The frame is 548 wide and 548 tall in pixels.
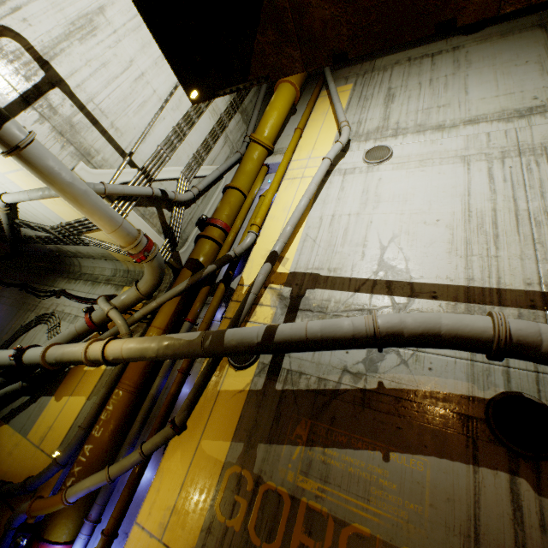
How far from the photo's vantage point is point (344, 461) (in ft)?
14.0

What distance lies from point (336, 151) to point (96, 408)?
356 inches

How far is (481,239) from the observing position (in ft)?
17.8

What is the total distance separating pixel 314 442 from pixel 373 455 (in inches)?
36.5

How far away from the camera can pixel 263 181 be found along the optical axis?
401 inches

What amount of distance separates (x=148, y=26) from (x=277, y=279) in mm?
4972

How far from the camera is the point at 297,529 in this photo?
13.2 ft

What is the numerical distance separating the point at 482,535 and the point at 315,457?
2.18 meters

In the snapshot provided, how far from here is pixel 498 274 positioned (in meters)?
4.95

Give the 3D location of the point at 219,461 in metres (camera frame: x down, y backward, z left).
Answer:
(3.38, -4.93, 0.98)

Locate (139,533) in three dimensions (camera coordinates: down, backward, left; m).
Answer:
(4.52, -4.77, 2.35)

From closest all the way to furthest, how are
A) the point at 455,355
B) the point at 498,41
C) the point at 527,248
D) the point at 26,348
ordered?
the point at 455,355 → the point at 527,248 → the point at 26,348 → the point at 498,41

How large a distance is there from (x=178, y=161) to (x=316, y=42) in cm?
586

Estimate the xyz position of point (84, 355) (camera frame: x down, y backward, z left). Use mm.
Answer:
(1782, -5973, 4134)

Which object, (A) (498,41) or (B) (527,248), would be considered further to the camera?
(A) (498,41)

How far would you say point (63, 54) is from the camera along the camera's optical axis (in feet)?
17.8

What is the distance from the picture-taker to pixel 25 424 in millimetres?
7195

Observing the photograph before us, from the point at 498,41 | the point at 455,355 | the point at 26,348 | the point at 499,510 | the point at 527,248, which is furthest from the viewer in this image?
the point at 498,41

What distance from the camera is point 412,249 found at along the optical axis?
19.2 feet

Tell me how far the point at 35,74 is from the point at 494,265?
30.2 ft

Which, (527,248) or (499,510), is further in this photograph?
(527,248)

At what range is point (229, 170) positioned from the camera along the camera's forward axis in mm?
10047

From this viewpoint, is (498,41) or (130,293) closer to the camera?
(130,293)
